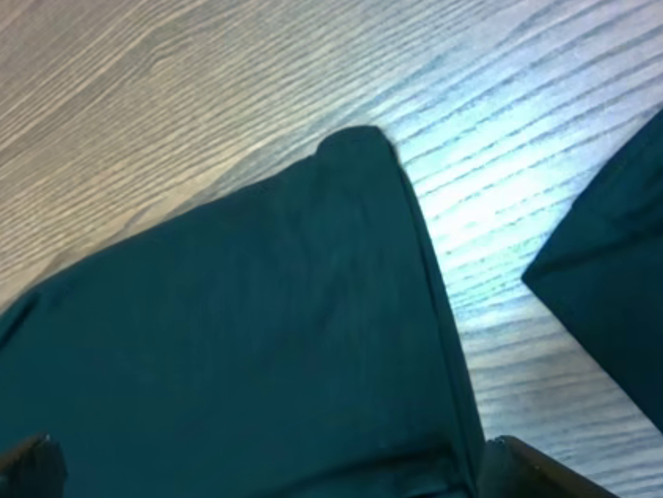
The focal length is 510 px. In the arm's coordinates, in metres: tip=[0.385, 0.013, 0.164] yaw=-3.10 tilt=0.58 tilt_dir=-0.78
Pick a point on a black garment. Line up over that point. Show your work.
Black garment: at (654, 270)
Where the gripper would land: (413, 341)
Offset right in the image ~ 0.097 m
Offset up in the image ~ 0.036 m
Image right, in the arm's axes = (cos(yaw), sin(yaw)) = (cos(-3.10), sin(-3.10)) = (-0.999, -0.042)
Image up, in the arm's axes = (-sin(yaw), cos(yaw)) = (0.042, -0.999)
Move = offset right * image right + offset up * image up = 0.097 * (-0.999, -0.042) + 0.036 * (0.042, -0.999) = (-0.095, -0.040) m
Target = tip + move = (0.385, 0.013) + (-0.095, -0.040) = (0.290, -0.027) m
Distance to move = sqrt((-0.095)**2 + (-0.040)**2) = 0.103 m
Already lined up (within 0.02 m)? 0.103 >= 0.02, so no
